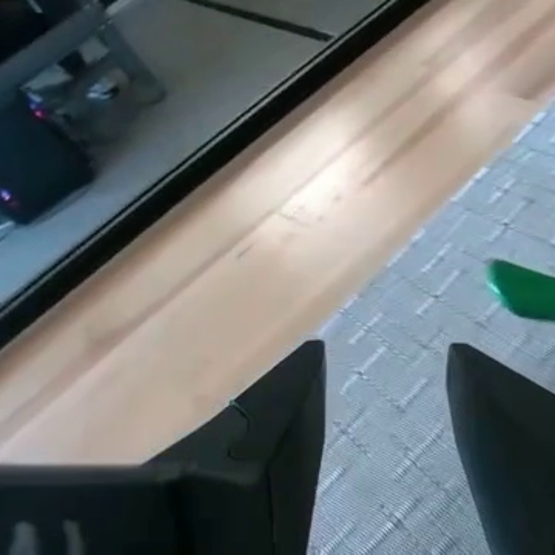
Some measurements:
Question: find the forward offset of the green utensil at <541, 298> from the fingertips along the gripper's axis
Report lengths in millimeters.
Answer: 19

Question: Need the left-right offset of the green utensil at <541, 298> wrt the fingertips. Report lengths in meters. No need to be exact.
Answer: 0.04 right

